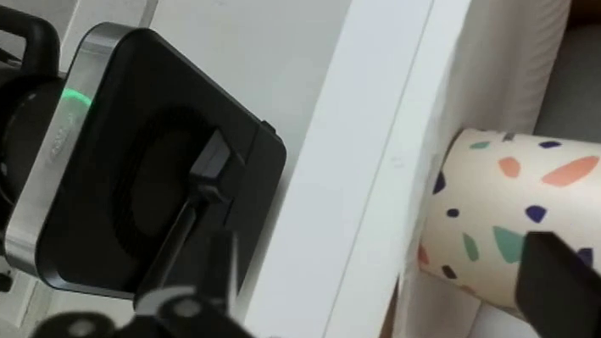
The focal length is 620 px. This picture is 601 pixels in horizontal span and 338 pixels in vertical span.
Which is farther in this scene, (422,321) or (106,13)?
(106,13)

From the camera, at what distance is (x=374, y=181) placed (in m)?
0.227

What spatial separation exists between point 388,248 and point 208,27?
21.40 inches

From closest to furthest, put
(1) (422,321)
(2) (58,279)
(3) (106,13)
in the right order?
(1) (422,321) < (2) (58,279) < (3) (106,13)

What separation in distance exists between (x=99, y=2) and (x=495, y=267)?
26.23 inches

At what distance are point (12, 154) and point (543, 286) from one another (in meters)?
0.374

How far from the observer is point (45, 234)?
1.152ft

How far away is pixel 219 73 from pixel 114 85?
0.327 meters

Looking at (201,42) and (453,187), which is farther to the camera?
(201,42)

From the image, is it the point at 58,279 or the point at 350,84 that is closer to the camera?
the point at 350,84

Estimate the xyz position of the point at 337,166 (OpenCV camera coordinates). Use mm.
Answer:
(14, -1, 232)

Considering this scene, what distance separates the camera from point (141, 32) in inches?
15.07

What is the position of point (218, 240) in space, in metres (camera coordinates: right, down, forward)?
(-0.020, 0.017, 0.149)

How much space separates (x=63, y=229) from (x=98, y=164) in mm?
44

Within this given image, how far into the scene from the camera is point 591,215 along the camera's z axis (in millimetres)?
197

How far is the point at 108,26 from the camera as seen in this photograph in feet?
1.267

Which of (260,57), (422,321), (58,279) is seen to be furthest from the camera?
(260,57)

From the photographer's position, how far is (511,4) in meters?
0.252

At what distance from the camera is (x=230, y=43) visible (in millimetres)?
696

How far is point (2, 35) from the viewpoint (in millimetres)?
650

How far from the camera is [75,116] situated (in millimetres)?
366

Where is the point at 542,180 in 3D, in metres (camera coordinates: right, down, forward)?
(0.079, 0.004, 0.209)

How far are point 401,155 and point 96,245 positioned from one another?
235mm
